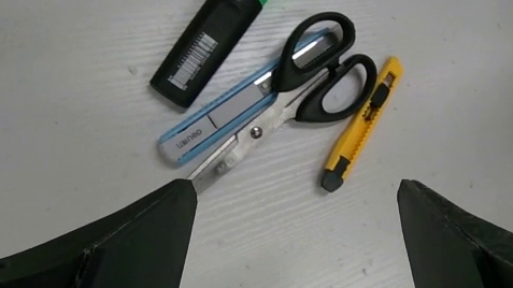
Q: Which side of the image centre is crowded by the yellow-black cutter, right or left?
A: right
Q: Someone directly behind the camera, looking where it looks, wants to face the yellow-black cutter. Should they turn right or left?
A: right
